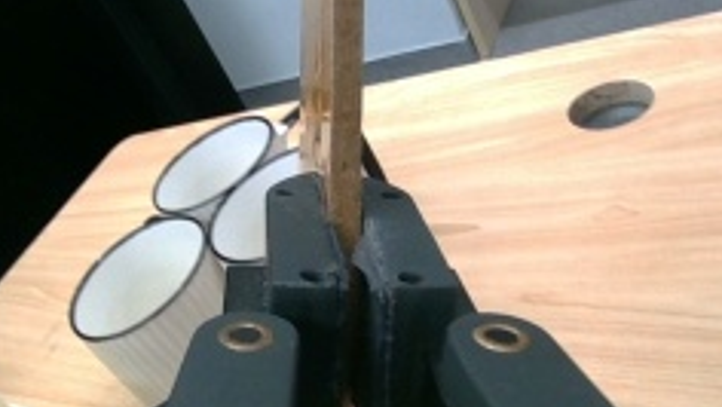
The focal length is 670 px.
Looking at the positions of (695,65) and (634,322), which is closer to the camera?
(634,322)

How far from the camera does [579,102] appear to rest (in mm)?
455

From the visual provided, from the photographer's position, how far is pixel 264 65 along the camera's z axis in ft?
6.46

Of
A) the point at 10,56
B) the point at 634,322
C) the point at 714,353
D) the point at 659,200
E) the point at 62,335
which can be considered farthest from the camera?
the point at 10,56

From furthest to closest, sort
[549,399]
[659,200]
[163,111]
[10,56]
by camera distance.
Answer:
[163,111]
[10,56]
[659,200]
[549,399]

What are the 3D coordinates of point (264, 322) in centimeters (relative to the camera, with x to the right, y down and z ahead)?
(-1.1, 1.4, 7.6)

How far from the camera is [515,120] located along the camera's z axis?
0.47m

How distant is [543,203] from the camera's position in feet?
1.30

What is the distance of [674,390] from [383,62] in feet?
5.26

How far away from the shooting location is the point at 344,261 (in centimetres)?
8.8

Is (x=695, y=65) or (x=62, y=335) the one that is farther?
(x=62, y=335)

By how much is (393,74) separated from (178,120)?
595 mm

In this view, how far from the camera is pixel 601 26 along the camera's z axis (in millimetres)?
1597

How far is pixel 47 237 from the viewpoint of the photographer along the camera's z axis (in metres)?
0.66

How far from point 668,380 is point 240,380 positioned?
0.876 ft

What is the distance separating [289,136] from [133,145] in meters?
0.39

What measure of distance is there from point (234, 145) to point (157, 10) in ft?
4.40

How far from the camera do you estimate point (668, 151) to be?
1.267 ft

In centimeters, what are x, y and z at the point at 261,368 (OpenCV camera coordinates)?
(-1.0, 1.7, 6.8)

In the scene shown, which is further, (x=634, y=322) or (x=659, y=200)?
(x=659, y=200)

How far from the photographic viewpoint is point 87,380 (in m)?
0.45

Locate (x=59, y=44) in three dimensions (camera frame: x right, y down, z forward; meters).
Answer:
(-0.772, -0.408, 1.606)
